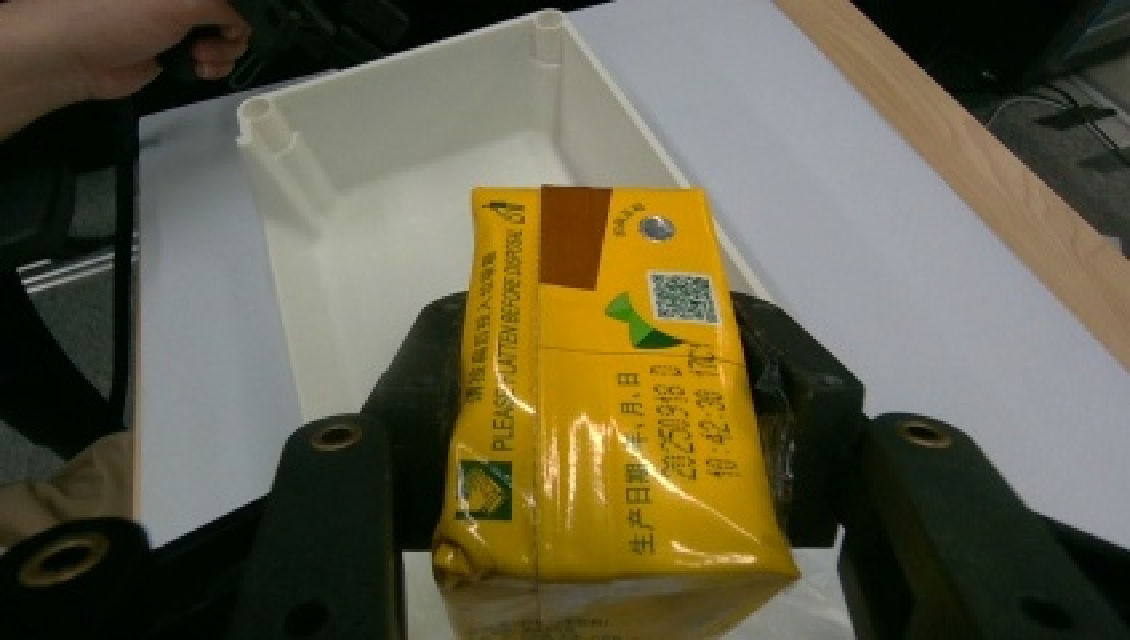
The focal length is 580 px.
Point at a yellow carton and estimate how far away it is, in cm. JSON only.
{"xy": [608, 540], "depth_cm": 6.9}
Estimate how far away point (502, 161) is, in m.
0.388
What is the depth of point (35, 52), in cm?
30.4
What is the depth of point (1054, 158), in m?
1.255
